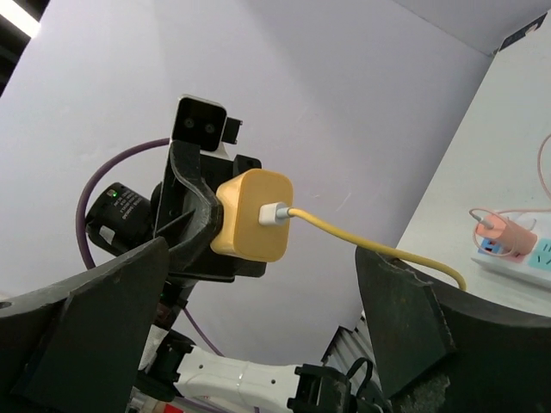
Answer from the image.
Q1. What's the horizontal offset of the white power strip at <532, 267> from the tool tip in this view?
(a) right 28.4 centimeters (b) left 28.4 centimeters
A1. a

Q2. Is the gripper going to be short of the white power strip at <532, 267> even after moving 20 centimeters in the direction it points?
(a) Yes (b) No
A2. b

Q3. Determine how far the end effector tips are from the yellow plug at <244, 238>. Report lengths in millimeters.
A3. 10 millimeters.

